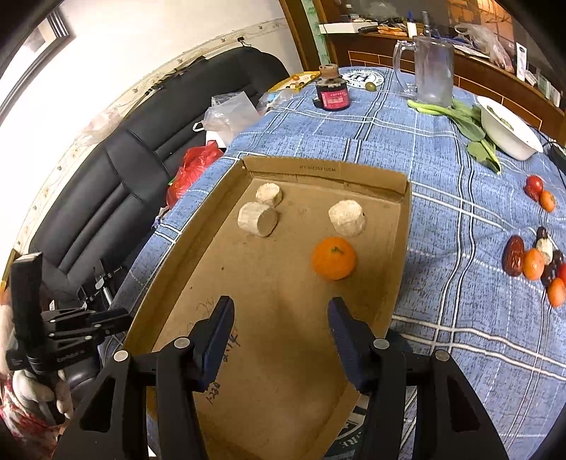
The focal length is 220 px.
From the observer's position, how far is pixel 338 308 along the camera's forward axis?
10.0cm

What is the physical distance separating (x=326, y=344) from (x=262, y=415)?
81mm

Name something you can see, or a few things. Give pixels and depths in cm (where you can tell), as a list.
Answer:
- orange mandarin (333, 258): 16.5 cm
- black sofa (134, 149): 74.9 cm
- glass mug (430, 73)
- shallow cardboard box (402, 244): 15.7 cm
- dark jar (333, 94): 30.6 cm
- white bowl (509, 131)

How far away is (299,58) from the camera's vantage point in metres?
1.081

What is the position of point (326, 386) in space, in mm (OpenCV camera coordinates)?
(36, 110, 138)

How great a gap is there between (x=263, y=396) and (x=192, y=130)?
3.415 feet

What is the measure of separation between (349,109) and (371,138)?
0.358 ft

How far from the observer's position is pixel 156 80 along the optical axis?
2.496 ft

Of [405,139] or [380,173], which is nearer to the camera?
[380,173]

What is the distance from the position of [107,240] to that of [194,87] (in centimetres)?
83.7

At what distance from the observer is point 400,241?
0.165 meters

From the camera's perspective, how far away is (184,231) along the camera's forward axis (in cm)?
21.8

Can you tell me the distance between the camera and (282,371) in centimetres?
15.3

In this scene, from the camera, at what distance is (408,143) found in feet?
0.800

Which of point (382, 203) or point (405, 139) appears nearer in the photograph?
point (382, 203)

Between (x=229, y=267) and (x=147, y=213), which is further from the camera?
(x=147, y=213)

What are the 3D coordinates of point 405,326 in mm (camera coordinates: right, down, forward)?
(101, 67, 145)

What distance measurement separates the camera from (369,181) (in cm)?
20.1
